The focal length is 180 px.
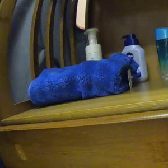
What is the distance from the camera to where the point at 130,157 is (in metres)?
0.15

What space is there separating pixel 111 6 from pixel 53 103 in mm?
402

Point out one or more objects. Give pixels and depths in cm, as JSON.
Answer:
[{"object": "slim teal bottle", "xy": [164, 52], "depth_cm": 39.4}, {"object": "rolled blue towel", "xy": [81, 79], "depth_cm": 27.0}, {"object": "pump bottle", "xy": [93, 46], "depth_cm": 48.7}, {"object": "dark cap", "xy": [131, 40], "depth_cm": 44.1}]

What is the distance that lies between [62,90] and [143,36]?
32.4 cm

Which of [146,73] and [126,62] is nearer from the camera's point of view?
[126,62]

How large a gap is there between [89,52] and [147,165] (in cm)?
38.9

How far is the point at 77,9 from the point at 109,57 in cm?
19.9

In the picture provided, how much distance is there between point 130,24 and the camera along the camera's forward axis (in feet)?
1.67

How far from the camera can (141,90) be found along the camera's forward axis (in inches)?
10.01

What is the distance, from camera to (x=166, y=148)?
5.27 inches

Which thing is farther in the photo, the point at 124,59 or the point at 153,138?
the point at 124,59

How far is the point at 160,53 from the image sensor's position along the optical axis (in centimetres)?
40.0

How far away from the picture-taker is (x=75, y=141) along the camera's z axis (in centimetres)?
18.3

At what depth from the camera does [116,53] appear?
34.3cm

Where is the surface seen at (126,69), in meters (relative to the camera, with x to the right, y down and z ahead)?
(0.068, -0.025, 0.290)

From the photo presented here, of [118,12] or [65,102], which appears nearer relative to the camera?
[65,102]

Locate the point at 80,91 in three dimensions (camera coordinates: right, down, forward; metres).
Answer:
(-0.005, 0.012, 0.279)

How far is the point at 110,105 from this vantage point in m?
0.17
